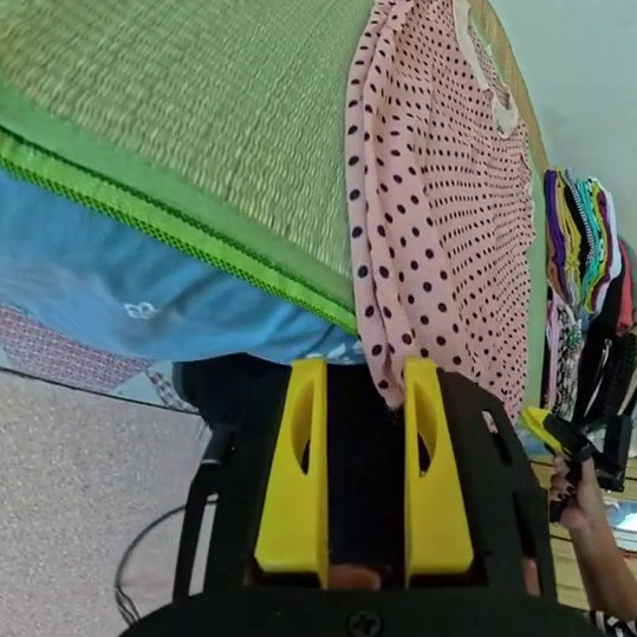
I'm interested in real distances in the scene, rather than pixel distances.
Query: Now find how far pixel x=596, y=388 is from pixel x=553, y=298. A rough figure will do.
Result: 763 mm
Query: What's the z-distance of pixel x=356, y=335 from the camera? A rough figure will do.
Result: 267 mm
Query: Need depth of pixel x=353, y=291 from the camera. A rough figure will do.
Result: 264 mm
